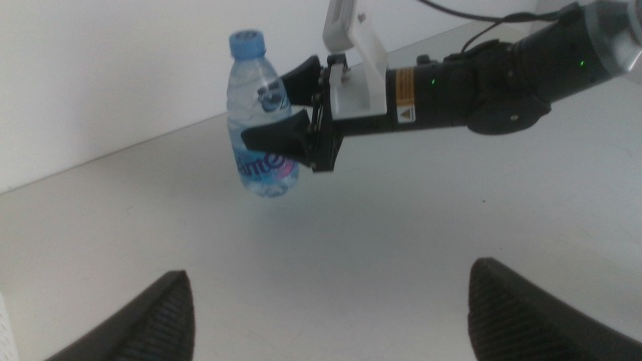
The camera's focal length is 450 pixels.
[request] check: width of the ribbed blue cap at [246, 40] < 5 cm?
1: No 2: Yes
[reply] 2
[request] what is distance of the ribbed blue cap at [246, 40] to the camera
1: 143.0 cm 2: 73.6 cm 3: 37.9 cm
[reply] 3
